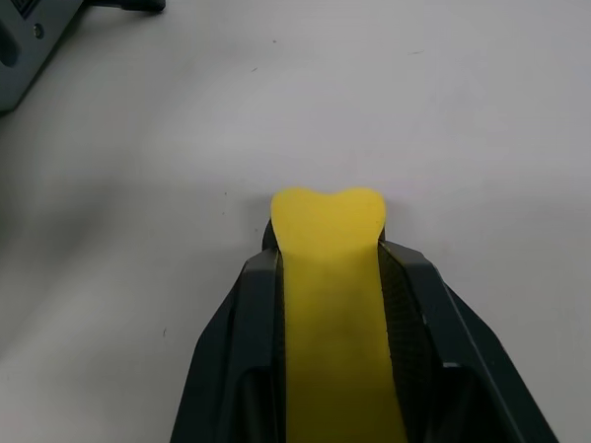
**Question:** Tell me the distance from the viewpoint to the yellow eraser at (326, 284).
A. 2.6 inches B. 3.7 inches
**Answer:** B. 3.7 inches

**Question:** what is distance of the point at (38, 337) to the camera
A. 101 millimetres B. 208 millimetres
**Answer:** A. 101 millimetres

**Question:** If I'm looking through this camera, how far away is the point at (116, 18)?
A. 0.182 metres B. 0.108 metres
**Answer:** A. 0.182 metres

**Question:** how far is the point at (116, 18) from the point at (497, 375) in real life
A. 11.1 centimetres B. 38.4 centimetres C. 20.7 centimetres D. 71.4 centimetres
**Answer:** C. 20.7 centimetres

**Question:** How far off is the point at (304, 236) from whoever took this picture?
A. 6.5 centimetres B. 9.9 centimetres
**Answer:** B. 9.9 centimetres

